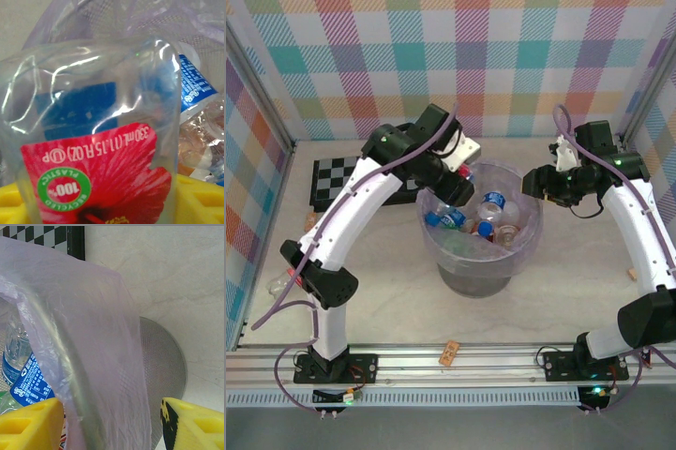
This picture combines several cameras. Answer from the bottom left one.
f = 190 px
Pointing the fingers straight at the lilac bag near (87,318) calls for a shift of 1 centimetre to the left and 4 centimetres up.
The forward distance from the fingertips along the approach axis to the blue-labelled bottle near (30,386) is 4 centimetres.
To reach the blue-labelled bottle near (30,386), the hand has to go left.
